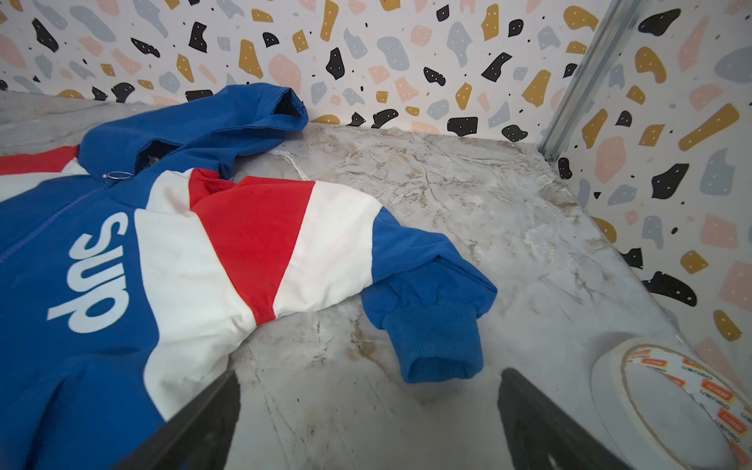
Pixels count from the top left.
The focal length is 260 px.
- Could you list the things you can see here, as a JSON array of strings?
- ["blue, white and red jacket", "roll of tape", "marbled tabletop", "speckled patterned wall panels", "dark gripper fingers"]
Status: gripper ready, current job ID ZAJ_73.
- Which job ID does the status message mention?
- Job ID ZAJ_73
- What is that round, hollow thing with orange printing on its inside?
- It is a roll of tape.
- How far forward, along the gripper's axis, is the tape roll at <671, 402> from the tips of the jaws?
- 5.2 cm.
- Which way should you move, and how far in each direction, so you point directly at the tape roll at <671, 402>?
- 21.4 cm to the right, 9.6 cm down.
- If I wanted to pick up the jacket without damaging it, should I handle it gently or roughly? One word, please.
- Gently
